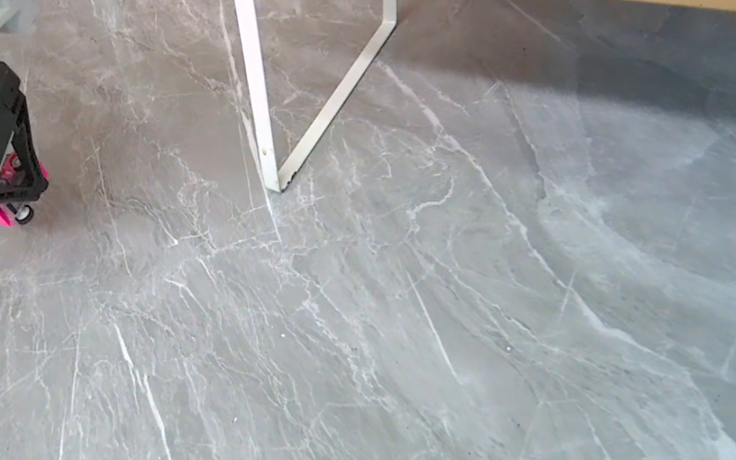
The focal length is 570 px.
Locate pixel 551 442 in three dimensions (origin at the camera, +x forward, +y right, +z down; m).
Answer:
(0.294, 0.077, 0.090)

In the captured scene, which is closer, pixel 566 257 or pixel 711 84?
pixel 566 257

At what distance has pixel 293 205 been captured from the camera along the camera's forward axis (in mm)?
385

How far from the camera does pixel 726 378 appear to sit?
31.8cm

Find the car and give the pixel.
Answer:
(3, 214)

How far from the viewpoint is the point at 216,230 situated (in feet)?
1.214

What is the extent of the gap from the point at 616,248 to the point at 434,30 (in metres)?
0.230

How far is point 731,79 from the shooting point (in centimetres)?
44.9

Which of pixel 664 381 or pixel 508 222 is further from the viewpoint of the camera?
pixel 508 222

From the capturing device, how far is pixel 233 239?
1.201ft

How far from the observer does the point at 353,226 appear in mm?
373

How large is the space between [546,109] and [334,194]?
0.508ft

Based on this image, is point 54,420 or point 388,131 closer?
point 54,420

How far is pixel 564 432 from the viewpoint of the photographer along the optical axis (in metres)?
0.298

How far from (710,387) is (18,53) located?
59.3cm

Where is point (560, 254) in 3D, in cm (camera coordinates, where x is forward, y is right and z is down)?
(36.1, 10.0, 1.2)

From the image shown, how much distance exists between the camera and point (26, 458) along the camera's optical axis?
10.68 inches

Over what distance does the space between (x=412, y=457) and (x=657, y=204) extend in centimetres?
20.4
